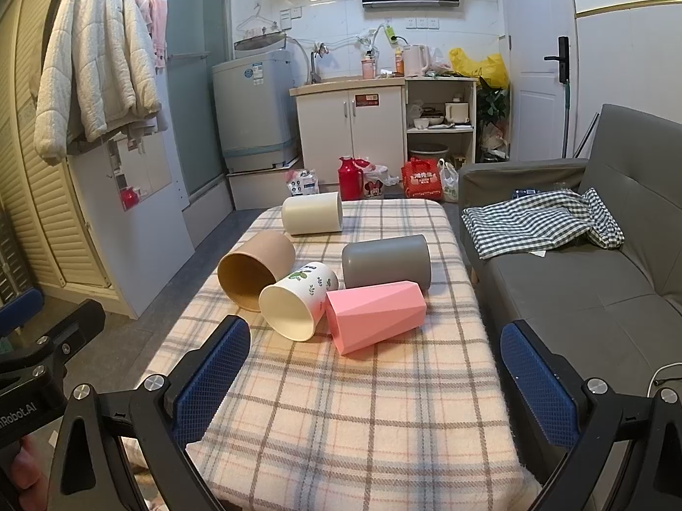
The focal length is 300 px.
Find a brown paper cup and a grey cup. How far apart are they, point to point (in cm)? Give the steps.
Brown paper cup: pixel (263, 259), depth ≈ 33.6 cm
Grey cup: pixel (378, 262), depth ≈ 35.1 cm
Offset across the image ≈ 13.4 cm
Depth offset = 35.1 − 33.6 = 1.5 cm
Straight-line distance = √(offset across the image² + depth offset²) = √(13.4² + 1.5²) = 13.5 cm
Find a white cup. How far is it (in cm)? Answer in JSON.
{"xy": [291, 304], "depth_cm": 30.8}
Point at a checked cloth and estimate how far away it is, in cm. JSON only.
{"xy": [544, 220], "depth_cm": 86.0}
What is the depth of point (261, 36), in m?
1.855
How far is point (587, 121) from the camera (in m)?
1.060
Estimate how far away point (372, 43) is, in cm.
197.4
